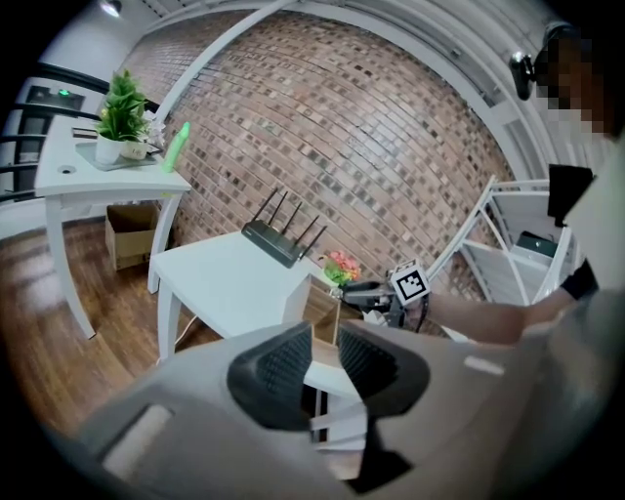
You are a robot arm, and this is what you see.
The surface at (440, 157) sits 612 millimetres from the camera.
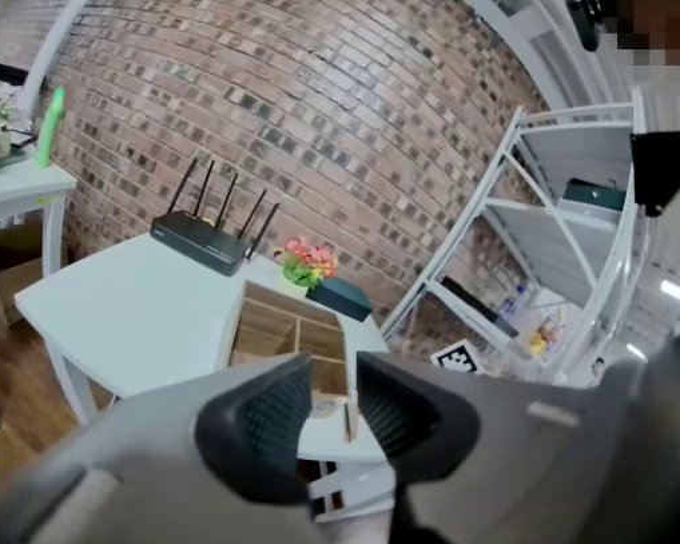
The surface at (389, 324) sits 862 millimetres from the camera.
